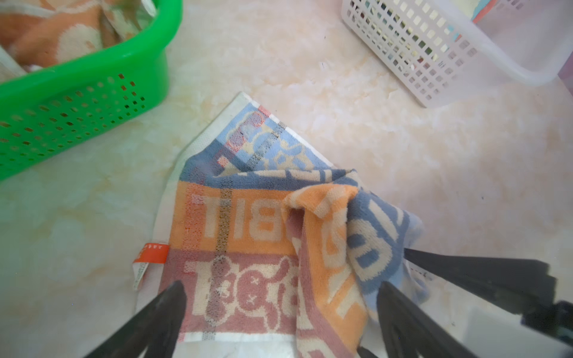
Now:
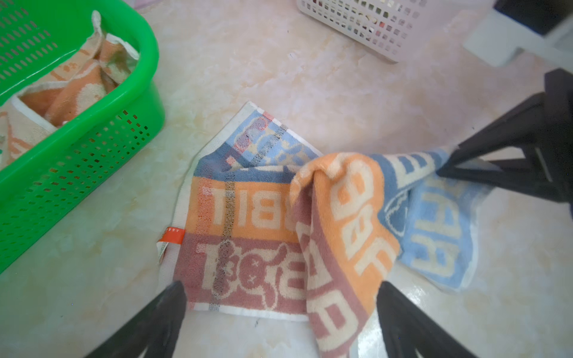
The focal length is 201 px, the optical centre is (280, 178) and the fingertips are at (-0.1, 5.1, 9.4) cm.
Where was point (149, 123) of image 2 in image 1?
[147, 94]
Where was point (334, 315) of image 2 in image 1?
out of view
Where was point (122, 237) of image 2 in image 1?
[83, 220]
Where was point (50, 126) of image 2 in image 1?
[14, 64]
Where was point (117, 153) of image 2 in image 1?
[98, 120]
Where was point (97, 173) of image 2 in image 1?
[67, 137]
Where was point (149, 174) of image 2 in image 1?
[132, 153]
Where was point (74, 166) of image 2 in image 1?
[36, 124]
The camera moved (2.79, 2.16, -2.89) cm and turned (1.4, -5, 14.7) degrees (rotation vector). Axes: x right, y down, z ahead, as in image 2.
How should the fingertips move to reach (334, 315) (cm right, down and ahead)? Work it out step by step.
Match in image 1: out of view, so can't triangulate
Depth by eye ≈ 16.4 cm
Right of the camera ≈ 4.5 cm
Down from the camera ≈ 10.5 cm
From the fingertips = (right, down, depth) − fingertips = (4.5, 10.5, 16.4) − (-0.1, 5.1, 9.4) = (4.6, 5.4, 7.0) cm
Would closing now pinch that exact spot? no
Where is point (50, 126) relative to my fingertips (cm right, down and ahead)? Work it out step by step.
Match in image 1: (14, 64)
Lens distortion: small, but non-square pixels can throw off triangulation
Depth by eye ≈ 17.7 cm
Right of the camera ≈ -20.2 cm
Down from the camera ≈ -4.3 cm
From the fingertips = (right, down, depth) − fingertips = (-20.2, -4.3, 17.7) − (-0.1, 5.1, 9.4) = (-20.1, -9.4, 8.3) cm
Would closing now pinch that exact spot? no
